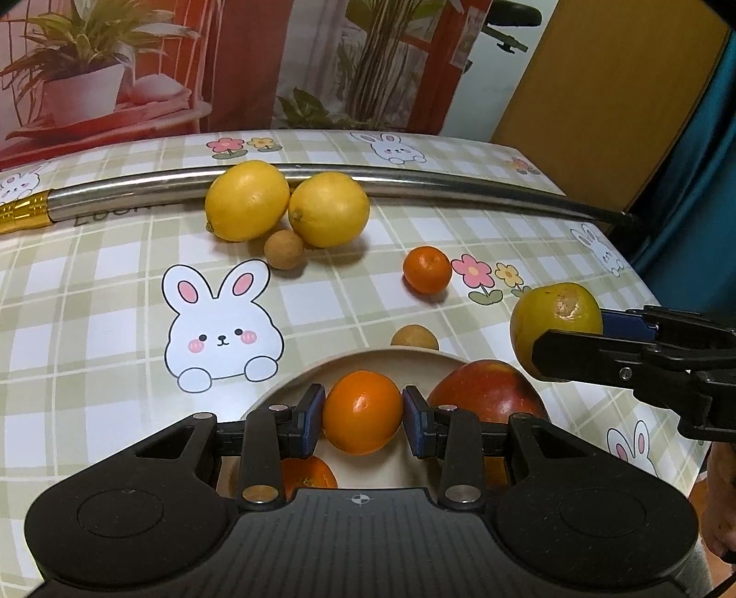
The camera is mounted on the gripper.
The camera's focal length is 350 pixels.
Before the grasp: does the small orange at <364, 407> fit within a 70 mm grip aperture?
Yes

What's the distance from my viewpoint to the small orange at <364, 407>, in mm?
130 mm or so.

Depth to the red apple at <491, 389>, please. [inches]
Roughly 5.6 in.

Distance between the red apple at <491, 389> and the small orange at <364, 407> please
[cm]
Around 5.9 cm, point to point.

